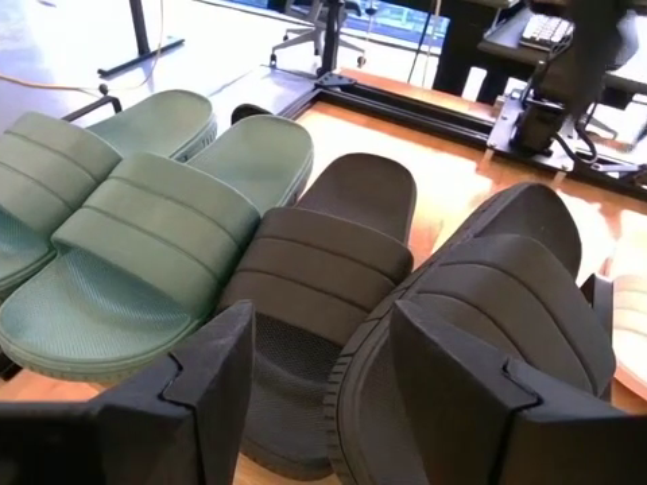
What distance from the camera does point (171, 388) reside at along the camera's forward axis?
0.06m

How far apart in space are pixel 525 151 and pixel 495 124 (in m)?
0.07

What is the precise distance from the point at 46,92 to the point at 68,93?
120 millimetres

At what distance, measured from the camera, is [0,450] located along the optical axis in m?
0.03

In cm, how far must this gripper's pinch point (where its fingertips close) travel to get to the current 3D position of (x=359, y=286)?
9.4

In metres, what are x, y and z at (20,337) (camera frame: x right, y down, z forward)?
(-0.132, 0.041, 0.177)

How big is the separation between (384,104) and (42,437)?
0.81m

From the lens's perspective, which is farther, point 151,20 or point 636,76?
point 151,20

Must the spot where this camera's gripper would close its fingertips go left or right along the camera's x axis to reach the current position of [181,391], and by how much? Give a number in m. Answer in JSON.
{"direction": "left", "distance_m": 0.021}

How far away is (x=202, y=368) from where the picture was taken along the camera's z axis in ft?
0.22

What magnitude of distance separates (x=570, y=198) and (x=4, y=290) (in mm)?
683

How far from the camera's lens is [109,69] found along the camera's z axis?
2516 mm

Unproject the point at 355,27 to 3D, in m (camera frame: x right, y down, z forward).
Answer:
(0.211, -1.496, 3.074)

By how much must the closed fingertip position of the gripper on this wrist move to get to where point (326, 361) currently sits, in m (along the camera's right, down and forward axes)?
(0.001, 0.034, 0.091)

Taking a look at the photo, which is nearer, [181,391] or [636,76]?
[181,391]

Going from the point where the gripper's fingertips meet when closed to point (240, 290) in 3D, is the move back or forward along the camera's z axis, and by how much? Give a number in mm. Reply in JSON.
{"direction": "forward", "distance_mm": 91}

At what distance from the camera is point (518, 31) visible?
37.06 inches

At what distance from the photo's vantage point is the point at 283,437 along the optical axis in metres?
0.19

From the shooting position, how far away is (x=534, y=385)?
6.8 centimetres

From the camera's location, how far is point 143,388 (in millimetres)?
60

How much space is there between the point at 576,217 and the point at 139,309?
1.962 feet

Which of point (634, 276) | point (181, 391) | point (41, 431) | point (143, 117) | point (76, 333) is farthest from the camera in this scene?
point (634, 276)

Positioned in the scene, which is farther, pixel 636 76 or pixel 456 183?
pixel 636 76

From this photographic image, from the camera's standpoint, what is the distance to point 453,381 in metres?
0.08

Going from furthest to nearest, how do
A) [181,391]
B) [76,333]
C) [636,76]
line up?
[636,76] → [76,333] → [181,391]

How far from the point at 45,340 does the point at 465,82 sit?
1.01 m

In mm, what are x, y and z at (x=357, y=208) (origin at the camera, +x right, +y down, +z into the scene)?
(21, -22, 285)
